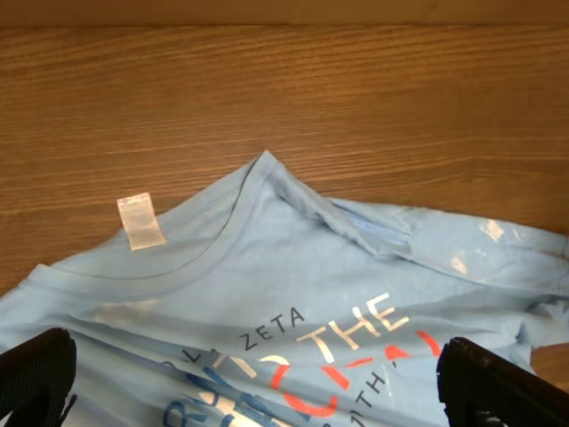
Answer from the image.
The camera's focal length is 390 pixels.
<question>How far forward along the approach axis does the fabric at <273, 322> sit relative to the gripper's fingertips? No need to be exact.</question>
<answer>7 inches</answer>
